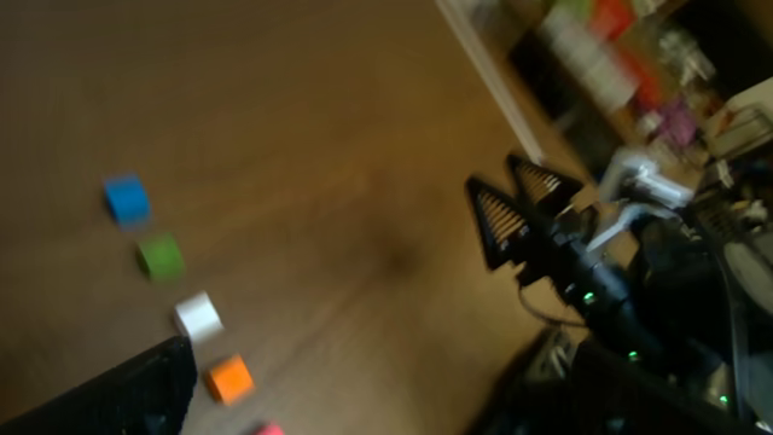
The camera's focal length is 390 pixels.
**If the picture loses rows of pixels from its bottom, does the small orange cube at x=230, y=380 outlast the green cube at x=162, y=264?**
No

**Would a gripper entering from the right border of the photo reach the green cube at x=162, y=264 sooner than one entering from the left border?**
No

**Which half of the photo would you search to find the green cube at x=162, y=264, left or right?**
Left

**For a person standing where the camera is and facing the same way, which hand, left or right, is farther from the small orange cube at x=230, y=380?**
Right

